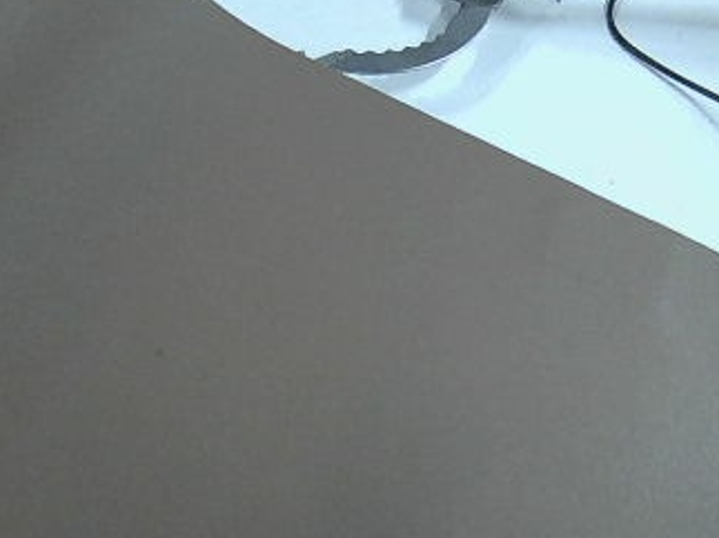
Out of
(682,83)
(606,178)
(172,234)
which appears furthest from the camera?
(682,83)

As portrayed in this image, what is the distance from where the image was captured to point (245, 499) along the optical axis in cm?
24.6

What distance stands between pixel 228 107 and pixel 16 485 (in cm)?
13.0

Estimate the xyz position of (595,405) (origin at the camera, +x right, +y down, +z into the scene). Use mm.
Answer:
(65, 38, 281)

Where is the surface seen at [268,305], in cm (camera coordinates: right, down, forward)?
(-2.4, 1.0, 27.9)

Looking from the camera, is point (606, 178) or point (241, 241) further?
point (606, 178)

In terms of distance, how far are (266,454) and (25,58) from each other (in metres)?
0.138

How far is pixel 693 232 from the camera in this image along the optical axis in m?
0.475

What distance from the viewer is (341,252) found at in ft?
0.964

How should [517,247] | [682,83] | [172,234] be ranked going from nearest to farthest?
[172,234], [517,247], [682,83]

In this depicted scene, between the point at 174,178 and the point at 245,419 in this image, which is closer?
the point at 245,419

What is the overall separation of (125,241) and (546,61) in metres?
0.299

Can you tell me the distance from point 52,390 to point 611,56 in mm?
372

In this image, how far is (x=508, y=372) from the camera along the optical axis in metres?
0.282

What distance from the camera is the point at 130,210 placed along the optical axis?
288mm

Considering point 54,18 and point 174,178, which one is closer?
point 174,178

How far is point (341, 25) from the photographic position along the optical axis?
0.501 meters

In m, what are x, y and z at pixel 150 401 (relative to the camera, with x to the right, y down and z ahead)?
(-0.051, 0.032, 0.256)

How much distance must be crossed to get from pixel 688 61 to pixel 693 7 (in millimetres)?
45

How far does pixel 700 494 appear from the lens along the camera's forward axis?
27.1cm

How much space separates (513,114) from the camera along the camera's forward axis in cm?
49.3

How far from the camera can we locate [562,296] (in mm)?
301

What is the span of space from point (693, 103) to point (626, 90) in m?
0.037
